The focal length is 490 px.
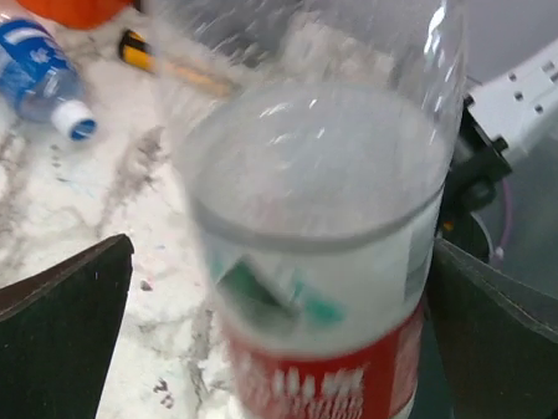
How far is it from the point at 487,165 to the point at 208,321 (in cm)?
25.9

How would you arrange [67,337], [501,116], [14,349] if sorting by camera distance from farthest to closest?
[501,116] > [67,337] > [14,349]

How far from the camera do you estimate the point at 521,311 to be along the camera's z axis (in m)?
0.09

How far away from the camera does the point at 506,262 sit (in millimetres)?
529

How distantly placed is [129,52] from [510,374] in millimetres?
503

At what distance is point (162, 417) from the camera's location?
35.4 centimetres

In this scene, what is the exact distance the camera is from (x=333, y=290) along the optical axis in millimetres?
98

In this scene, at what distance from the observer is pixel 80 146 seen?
0.45m

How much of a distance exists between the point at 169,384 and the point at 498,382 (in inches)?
12.37

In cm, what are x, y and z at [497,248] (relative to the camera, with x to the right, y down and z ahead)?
(24.6, 4.3, 53.7)

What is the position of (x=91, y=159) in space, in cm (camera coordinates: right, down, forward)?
(-16.9, -4.5, 44.5)

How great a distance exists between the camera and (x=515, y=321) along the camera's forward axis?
86 millimetres

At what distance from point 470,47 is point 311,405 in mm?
679

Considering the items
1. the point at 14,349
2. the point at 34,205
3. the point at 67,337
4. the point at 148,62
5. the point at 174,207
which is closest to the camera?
the point at 14,349

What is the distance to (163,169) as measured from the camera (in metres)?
0.46

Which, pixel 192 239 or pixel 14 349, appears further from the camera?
pixel 192 239

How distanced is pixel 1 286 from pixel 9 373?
319mm

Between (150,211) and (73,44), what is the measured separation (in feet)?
0.71

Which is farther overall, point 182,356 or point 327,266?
point 182,356

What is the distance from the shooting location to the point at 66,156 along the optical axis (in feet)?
1.44

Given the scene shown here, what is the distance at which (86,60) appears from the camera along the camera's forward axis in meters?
0.50

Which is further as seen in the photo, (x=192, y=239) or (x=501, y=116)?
(x=192, y=239)

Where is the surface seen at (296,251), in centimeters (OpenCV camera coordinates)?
(0.3, 0.8, 9.4)
